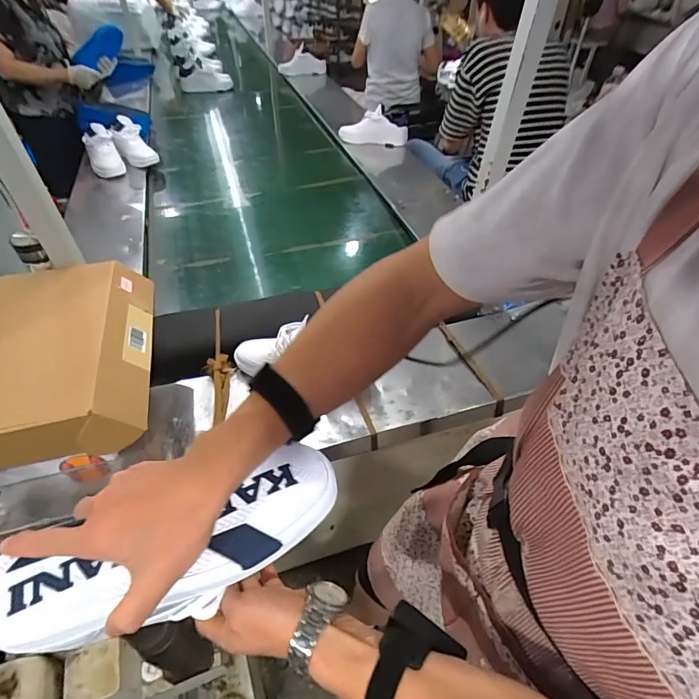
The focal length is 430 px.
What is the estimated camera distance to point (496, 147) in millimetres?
890

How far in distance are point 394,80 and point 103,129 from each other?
1.398 metres

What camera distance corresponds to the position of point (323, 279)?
1.210m

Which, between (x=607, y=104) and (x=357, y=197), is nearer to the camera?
(x=607, y=104)

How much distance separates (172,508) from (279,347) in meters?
0.511

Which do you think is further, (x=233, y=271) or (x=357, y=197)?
(x=357, y=197)

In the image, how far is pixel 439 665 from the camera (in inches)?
12.39

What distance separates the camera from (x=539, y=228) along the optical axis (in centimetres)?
26.3

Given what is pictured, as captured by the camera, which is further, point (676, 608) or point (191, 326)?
point (191, 326)

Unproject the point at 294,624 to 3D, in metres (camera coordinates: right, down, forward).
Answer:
(-0.045, 0.225, 0.344)

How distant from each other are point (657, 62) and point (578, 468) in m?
0.220

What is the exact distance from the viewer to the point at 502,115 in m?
0.839

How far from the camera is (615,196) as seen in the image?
0.238 metres

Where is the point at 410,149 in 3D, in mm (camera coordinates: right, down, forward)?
(247, -812, 1742)

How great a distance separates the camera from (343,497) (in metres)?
1.075

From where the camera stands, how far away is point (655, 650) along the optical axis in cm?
20.1

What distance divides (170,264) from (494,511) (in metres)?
1.096

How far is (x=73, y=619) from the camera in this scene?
29.7 cm

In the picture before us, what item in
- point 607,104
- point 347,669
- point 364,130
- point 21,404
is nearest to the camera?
point 607,104

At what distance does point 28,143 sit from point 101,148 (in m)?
0.675

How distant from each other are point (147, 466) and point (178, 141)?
6.266ft

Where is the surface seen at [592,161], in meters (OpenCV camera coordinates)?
(0.136, -0.105, 0.242)

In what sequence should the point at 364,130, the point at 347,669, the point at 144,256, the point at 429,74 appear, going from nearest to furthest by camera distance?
1. the point at 347,669
2. the point at 144,256
3. the point at 364,130
4. the point at 429,74
